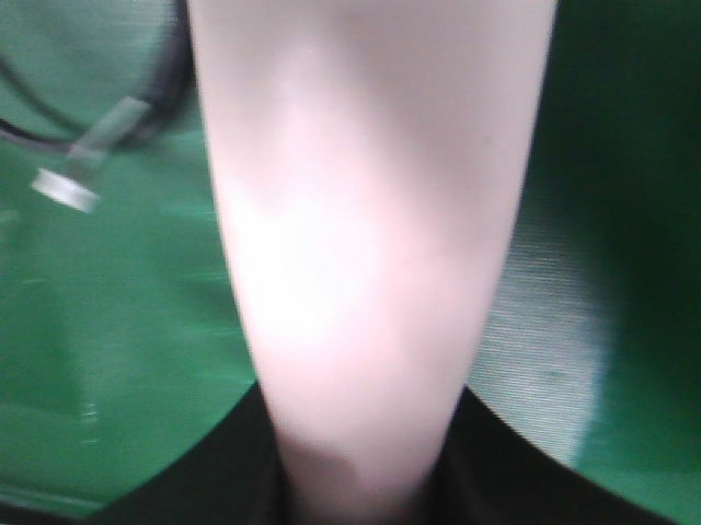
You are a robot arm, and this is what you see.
Q: Which one is less deep in the scene, pixel column 573, row 258 or pixel column 469, row 231?
A. pixel column 469, row 231
B. pixel column 573, row 258
A: A.
Q: Measure the straight-line distance from pixel column 440, row 58 to pixel column 295, row 454.
A. 14.3 centimetres
B. 6.7 centimetres
C. 65.8 centimetres
D. 30.7 centimetres
A: B.
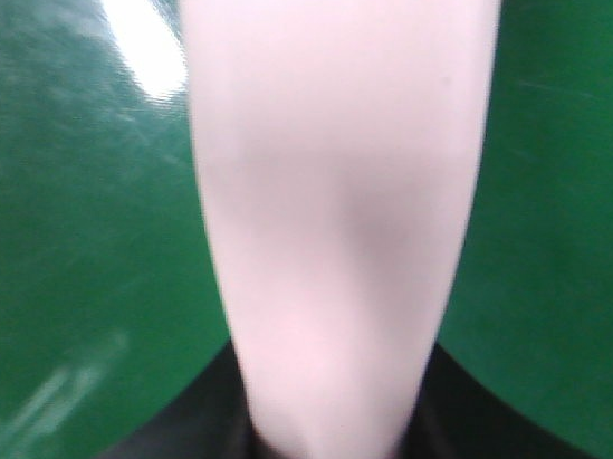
Q: Which one is less deep in the scene, pixel column 517, row 134 or pixel column 342, row 399?
A. pixel column 342, row 399
B. pixel column 517, row 134
A: A.
Q: Measure the straight-line distance from pixel column 342, row 399 to pixel column 453, row 85.
A. 7.3 centimetres
B. 11.3 centimetres
C. 4.8 centimetres
D. 17.3 centimetres
A: C.
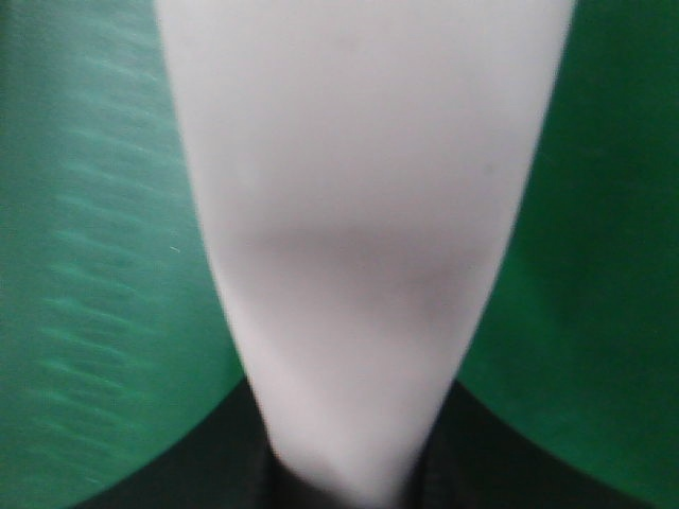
Q: Which one is less deep in the scene, pixel column 625, row 63 or pixel column 394, row 86?
A. pixel column 625, row 63
B. pixel column 394, row 86
A: B.
Q: Measure the straight-line distance from pixel column 40, row 331 to pixel column 558, row 334.
A. 29.1 centimetres
B. 45.2 centimetres
C. 12.1 centimetres
D. 18.7 centimetres
A: A.
